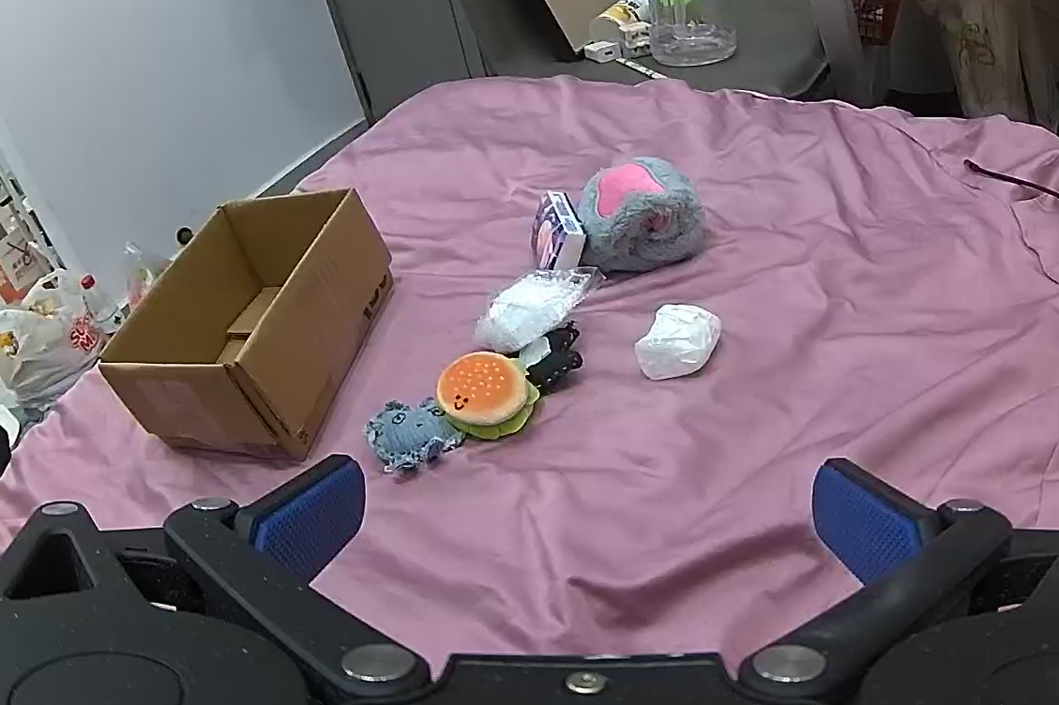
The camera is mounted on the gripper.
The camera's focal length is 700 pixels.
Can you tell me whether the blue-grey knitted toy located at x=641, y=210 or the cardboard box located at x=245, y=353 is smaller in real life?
the blue-grey knitted toy
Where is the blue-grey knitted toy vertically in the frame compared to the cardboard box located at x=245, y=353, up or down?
up
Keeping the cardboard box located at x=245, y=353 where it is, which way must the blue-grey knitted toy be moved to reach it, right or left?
left
